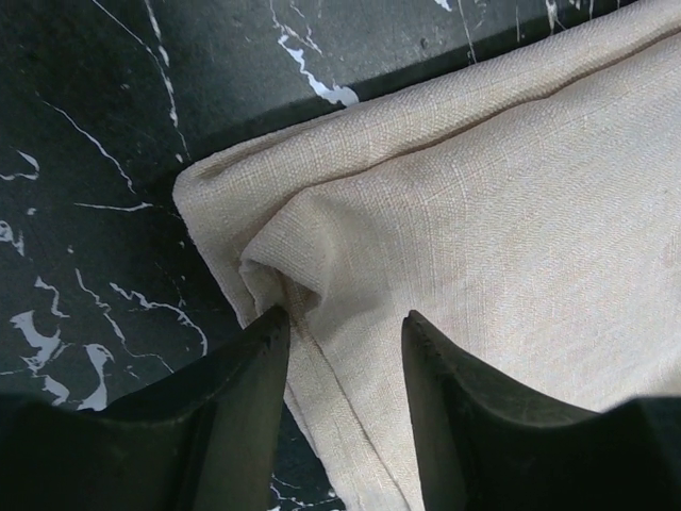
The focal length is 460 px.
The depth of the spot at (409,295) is 15.6 cm.
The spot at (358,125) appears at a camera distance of 12.5 cm.
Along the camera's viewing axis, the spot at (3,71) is 9.6 cm out.
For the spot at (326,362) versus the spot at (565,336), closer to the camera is the spot at (326,362).
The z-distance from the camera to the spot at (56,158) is 10.7 cm.
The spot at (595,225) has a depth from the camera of 17.4 cm.
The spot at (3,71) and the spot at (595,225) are 18.7 cm apart.
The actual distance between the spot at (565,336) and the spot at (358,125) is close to 14.3 cm.
